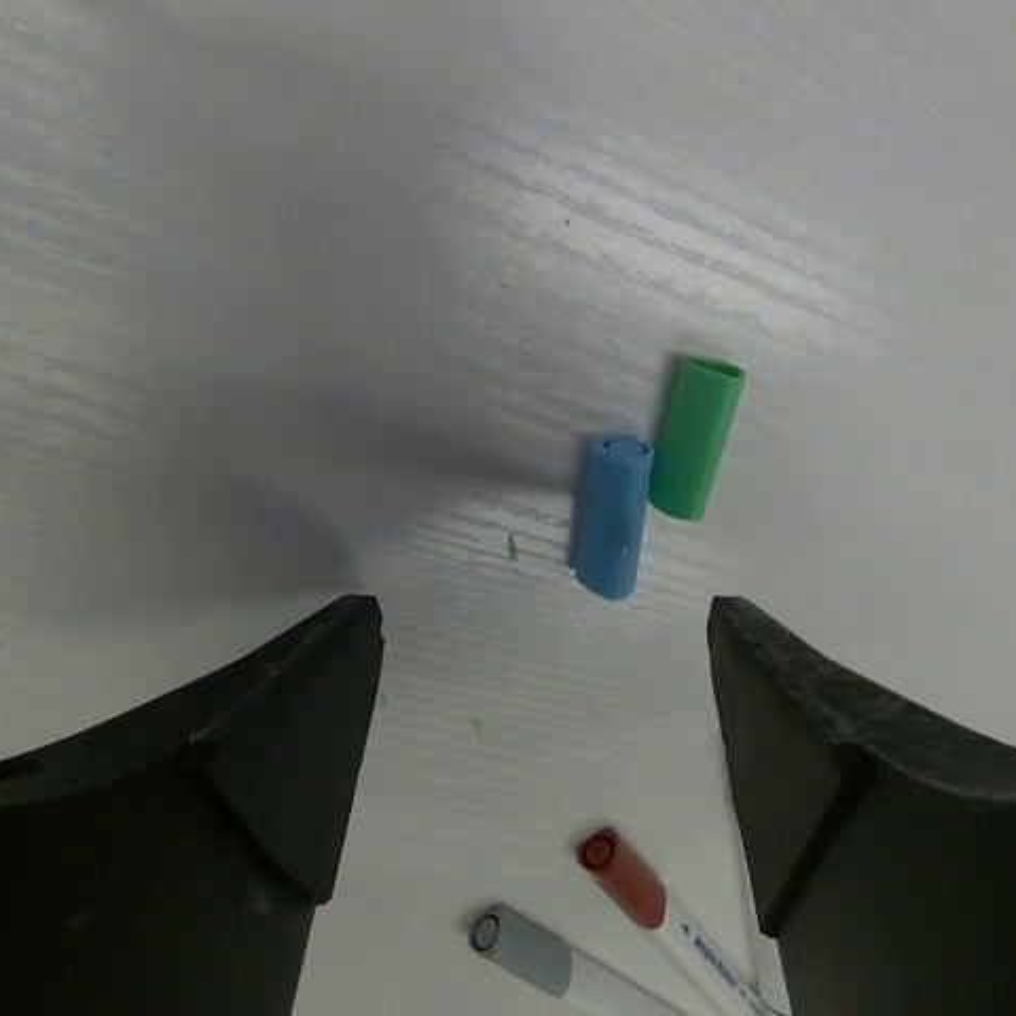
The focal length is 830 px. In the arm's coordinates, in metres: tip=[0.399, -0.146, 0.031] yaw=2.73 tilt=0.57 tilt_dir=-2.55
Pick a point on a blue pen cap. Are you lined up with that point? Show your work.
Blue pen cap: pixel (610, 515)
Going straight down, the gripper lands at: (516, 566)
Offset right in the image: about 0.018 m
Offset up in the image: about 0.011 m
Image right, in the arm's axes = (cos(yaw), sin(yaw)) = (cos(2.73), sin(2.73)) = (-0.916, 0.400)
Image up, in the arm's axes = (-sin(yaw), cos(yaw)) = (-0.400, -0.916)
Move = offset right * image right + offset up * image up = 0.018 * (-0.916, 0.400) + 0.011 * (-0.400, -0.916) = (-0.021, -0.003) m
New position = tip + move = (0.399, -0.146) + (-0.021, -0.003) = (0.378, -0.149) m
Length of the move = sqrt((-0.021)^2 + (-0.003)^2) = 0.021 m
Lined up (within 0.02 m)? 0.021 >= 0.02, so no
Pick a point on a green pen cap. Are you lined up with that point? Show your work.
Green pen cap: pixel (697, 437)
Going straight down, the gripper lands at: (516, 566)
Offset right in the image: about 0.034 m
Offset up in the image: about 0.026 m
Image right, in the arm's axes = (cos(yaw), sin(yaw)) = (cos(2.73), sin(2.73)) = (-0.916, 0.400)
Image up, in the arm's axes = (-sin(yaw), cos(yaw)) = (-0.400, -0.916)
Move = offset right * image right + offset up * image up = 0.034 * (-0.916, 0.400) + 0.026 * (-0.400, -0.916) = (-0.042, -0.010) m
New position = tip + move = (0.399, -0.146) + (-0.042, -0.010) = (0.357, -0.156) m
Length of the move = sqrt((-0.042)^2 + (-0.010)^2) = 0.043 m
Lined up (within 0.02 m)? 0.043 >= 0.02, so no
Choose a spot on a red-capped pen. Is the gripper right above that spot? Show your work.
Red-capped pen: pixel (623, 873)
Going straight down, the gripper lands at: (516, 566)
Offset right in the image: about 0.024 m
Offset up in the image: about -0.090 m
Image right, in the arm's axes = (cos(yaw), sin(yaw)) = (cos(2.73), sin(2.73)) = (-0.916, 0.400)
Image up, in the arm's axes = (-sin(yaw), cos(yaw)) = (-0.400, -0.916)
Move = offset right * image right + offset up * image up = 0.024 * (-0.916, 0.400) + (-0.090) * (-0.400, -0.916) = (0.014, 0.092) m
New position = tip + move = (0.399, -0.146) + (0.014, 0.092) = (0.413, -0.054) m
Length of the move = sqrt(0.014^2 + 0.092^2) = 0.093 m
Lined up (within 0.02 m)? 0.093 >= 0.02, so no
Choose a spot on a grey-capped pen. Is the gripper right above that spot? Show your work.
Grey-capped pen: pixel (523, 947)
Going straight down, the gripper lands at: (516, 566)
Offset right in the image: about -0.002 m
Offset up in the image: about -0.108 m
Image right, in the arm's axes = (cos(yaw), sin(yaw)) = (cos(2.73), sin(2.73)) = (-0.916, 0.400)
Image up, in the arm's axes = (-sin(yaw), cos(yaw)) = (-0.400, -0.916)
Move = offset right * image right + offset up * image up = -0.002 * (-0.916, 0.400) + (-0.108) * (-0.400, -0.916) = (0.045, 0.098) m
New position = tip + move = (0.399, -0.146) + (0.045, 0.098) = (0.444, -0.048) m
Length of the move = sqrt(0.045^2 + 0.098^2) = 0.108 m
Lined up (within 0.02 m)? 0.108 >= 0.02, so no
